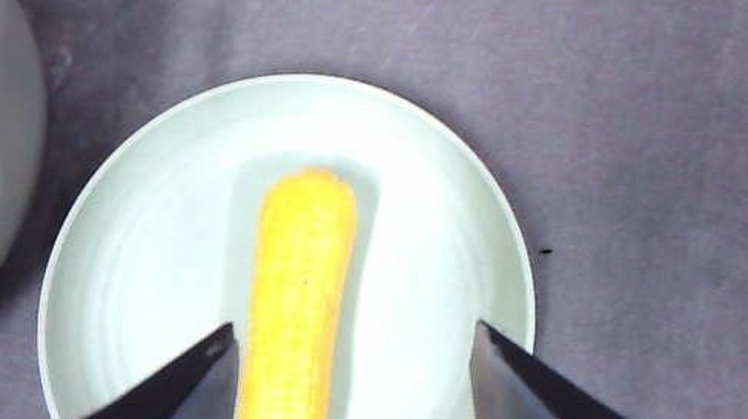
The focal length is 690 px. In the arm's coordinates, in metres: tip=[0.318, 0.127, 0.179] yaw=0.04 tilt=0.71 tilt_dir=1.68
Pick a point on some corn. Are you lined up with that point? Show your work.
Corn: pixel (307, 223)
Spot straight below the gripper: (373, 400)
Offset right in the picture ≈ -0.024 m
Offset up in the picture ≈ 0.063 m
Picture right, in the arm's axes = (cos(yaw), sin(yaw)) = (cos(0.04), sin(0.04)) = (0.999, 0.040)
Picture up, in the arm's axes = (-sin(yaw), cos(yaw)) = (-0.040, 0.999)
Move = offset right · picture right + offset up · picture up = -0.024 · (0.999, 0.040) + 0.063 · (-0.040, 0.999) = (-0.026, 0.062) m
Target = tip + move = (0.318, 0.127) + (-0.026, 0.062) = (0.292, 0.189) m
Distance to move = √((-0.026)² + 0.062²) = 0.067 m
Lined up (within 0.02 m)? 0.067 ≥ 0.02, so no
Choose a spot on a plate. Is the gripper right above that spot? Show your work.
Plate: pixel (154, 250)
Spot straight below the gripper: (373, 400)
Offset right in the picture ≈ -0.097 m
Offset up in the picture ≈ 0.063 m
Picture right, in the arm's axes = (cos(yaw), sin(yaw)) = (cos(0.04), sin(0.04)) = (0.999, 0.040)
Picture up, in the arm's axes = (-sin(yaw), cos(yaw)) = (-0.040, 0.999)
Move = offset right · picture right + offset up · picture up = -0.097 · (0.999, 0.040) + 0.063 · (-0.040, 0.999) = (-0.099, 0.059) m
Target = tip + move = (0.318, 0.127) + (-0.099, 0.059) = (0.219, 0.186) m
Distance to move = √((-0.099)² + 0.059²) = 0.115 m
Lined up (within 0.02 m)? 0.115 ≥ 0.02, so no
